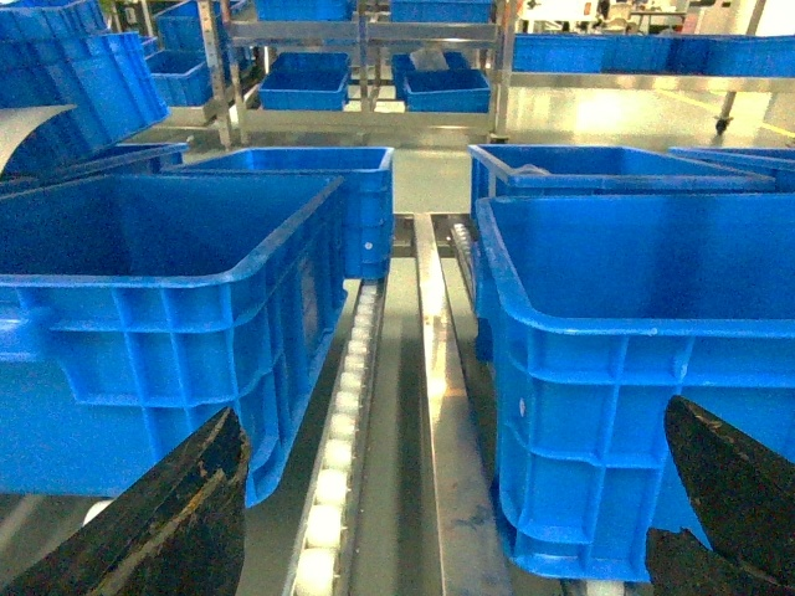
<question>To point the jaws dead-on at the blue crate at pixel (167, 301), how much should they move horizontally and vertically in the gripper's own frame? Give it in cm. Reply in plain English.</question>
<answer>Move the gripper 13.4 centimeters to the left and 6.0 centimeters down.</answer>
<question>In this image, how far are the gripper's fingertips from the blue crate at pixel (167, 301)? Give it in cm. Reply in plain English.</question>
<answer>My estimate: 21.2 centimeters.</answer>
